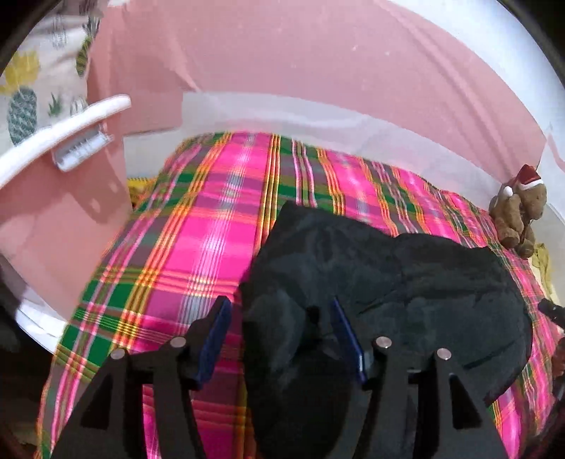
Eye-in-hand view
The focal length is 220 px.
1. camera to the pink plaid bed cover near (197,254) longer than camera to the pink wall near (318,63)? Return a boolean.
false
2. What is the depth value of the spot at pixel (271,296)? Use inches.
Depth: 6.1 inches.
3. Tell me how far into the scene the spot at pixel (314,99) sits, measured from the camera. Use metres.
The depth is 0.542 metres.
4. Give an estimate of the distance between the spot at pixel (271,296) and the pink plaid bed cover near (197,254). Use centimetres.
Looks like 15.1 centimetres.
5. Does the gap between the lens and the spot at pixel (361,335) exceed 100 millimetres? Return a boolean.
false
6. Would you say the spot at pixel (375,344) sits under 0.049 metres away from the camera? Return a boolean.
false
